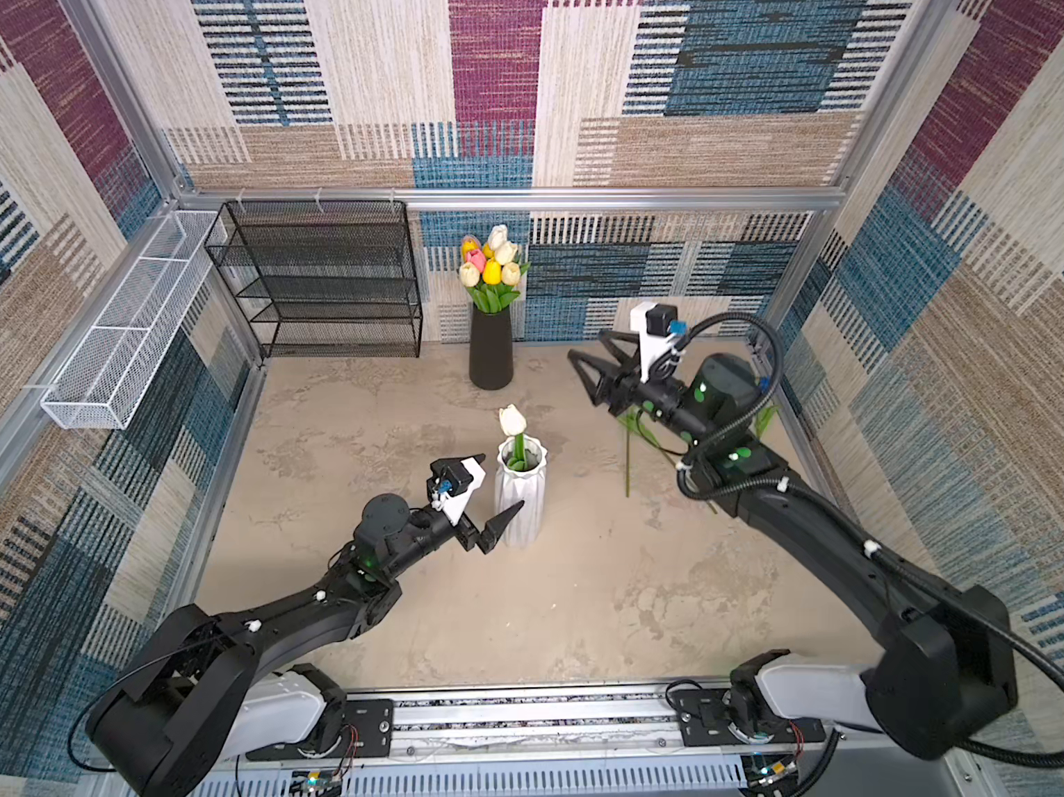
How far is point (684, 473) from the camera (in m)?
0.610
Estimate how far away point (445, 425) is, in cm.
109.3
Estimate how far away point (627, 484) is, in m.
1.003
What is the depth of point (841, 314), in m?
1.010
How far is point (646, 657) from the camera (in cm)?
81.3
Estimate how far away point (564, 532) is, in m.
0.945
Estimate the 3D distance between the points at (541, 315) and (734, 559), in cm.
64.6
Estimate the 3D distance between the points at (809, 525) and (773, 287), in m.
0.840
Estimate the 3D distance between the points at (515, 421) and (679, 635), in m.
0.445
